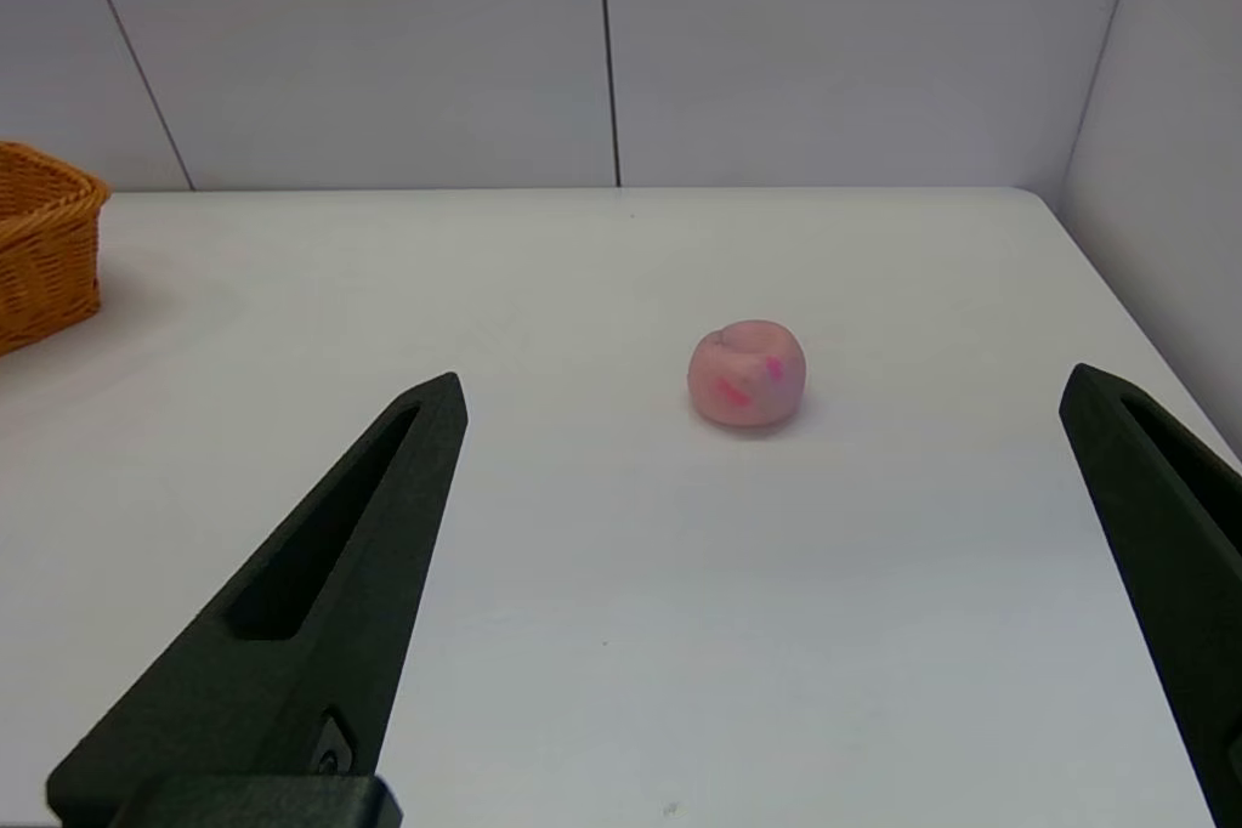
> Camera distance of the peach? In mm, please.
Roughly 392 mm.
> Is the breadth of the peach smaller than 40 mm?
no
